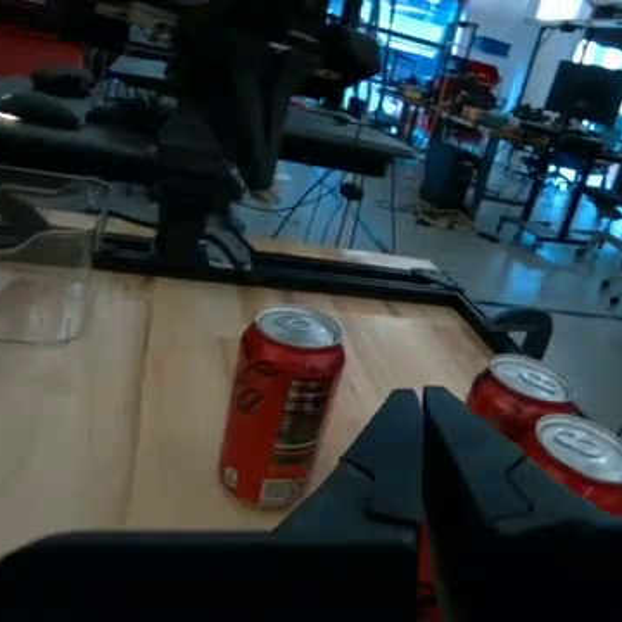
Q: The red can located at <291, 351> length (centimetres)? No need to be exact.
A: 13 centimetres
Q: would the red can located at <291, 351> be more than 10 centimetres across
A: no
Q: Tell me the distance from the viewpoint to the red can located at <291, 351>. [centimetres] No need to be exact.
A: 32 centimetres
